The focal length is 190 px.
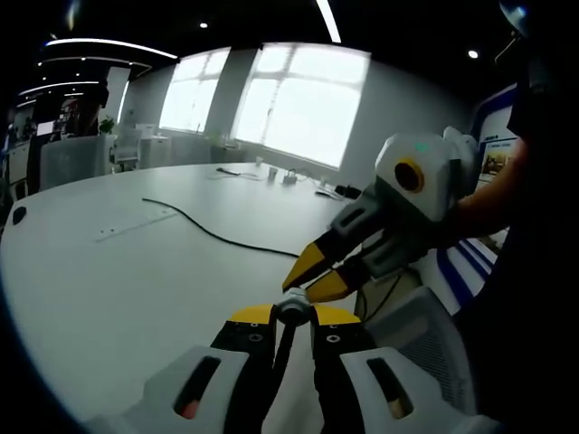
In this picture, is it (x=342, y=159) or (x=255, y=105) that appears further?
(x=255, y=105)

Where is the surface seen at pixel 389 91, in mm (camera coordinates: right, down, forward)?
(1200, -1582, 1773)

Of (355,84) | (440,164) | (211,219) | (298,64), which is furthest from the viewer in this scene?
(298,64)

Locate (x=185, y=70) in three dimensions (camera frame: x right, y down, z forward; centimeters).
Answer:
(-246.1, -340.2, 288.6)

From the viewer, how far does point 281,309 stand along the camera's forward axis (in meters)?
0.107

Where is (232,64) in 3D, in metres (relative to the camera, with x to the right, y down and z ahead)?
(-1.087, -2.754, 2.467)

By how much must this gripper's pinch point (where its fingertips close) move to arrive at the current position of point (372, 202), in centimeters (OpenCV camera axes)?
(7.2, -7.4, 5.7)

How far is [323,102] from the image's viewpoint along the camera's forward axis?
7.092 feet

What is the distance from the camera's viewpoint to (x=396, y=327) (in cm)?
24.7

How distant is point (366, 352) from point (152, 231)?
54.0cm

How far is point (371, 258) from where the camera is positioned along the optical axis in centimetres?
14.9

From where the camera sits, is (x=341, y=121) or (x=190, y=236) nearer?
(x=190, y=236)

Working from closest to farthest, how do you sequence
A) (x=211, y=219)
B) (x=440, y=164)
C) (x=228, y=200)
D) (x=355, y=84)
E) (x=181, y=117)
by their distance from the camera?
(x=440, y=164) → (x=211, y=219) → (x=228, y=200) → (x=355, y=84) → (x=181, y=117)

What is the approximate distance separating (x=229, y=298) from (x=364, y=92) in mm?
2556

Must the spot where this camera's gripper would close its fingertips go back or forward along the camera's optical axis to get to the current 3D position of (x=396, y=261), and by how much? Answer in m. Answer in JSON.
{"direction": "forward", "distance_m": 0.025}

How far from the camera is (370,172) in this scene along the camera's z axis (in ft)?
7.061

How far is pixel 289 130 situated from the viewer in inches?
96.26

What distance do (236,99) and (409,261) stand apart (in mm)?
3327

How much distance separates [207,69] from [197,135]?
4.893 ft

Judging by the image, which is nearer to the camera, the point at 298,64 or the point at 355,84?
the point at 355,84

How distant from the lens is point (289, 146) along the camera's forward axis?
2.510 m

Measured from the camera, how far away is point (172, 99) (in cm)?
316.0

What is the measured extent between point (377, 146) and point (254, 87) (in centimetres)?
207.7

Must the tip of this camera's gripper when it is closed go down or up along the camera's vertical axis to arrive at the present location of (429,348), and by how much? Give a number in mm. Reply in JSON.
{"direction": "down", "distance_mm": 120}

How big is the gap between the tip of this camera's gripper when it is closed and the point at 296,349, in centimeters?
20.7

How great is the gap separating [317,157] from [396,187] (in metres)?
2.392

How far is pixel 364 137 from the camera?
207.3 centimetres
